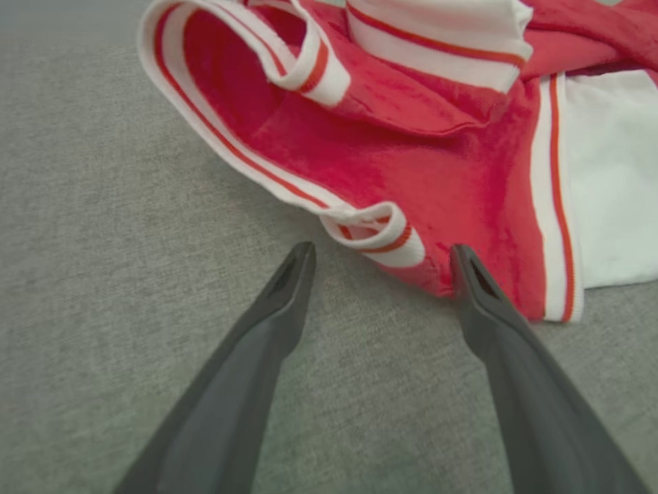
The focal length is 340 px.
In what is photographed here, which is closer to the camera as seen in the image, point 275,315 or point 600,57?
point 275,315

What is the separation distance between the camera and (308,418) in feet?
0.302

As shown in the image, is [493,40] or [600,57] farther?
[600,57]

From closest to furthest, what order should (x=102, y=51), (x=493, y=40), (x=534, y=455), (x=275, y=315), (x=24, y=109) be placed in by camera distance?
(x=534, y=455)
(x=275, y=315)
(x=493, y=40)
(x=24, y=109)
(x=102, y=51)

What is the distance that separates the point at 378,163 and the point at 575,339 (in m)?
0.091

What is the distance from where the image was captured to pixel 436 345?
10.2 cm

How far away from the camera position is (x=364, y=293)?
110 millimetres

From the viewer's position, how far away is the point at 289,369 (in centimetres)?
9.8

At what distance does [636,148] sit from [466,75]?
0.098m

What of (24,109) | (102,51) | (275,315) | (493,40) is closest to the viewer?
(275,315)

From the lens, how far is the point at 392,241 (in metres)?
0.089

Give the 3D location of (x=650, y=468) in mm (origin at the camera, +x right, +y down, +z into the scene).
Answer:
(96, 68, 87)

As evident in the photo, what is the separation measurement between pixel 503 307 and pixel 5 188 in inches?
6.81

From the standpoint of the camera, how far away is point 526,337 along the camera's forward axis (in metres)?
0.068

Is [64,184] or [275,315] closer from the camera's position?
[275,315]

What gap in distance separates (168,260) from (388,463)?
0.295ft

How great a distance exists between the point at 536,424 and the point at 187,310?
9.4cm

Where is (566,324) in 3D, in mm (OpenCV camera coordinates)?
(82, 27, 107)

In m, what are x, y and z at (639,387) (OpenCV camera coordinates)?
(0.103, 0.047, 0.098)

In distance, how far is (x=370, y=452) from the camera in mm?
89

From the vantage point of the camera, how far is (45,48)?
0.625ft

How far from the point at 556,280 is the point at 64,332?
152 millimetres

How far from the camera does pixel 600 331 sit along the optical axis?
10.6cm
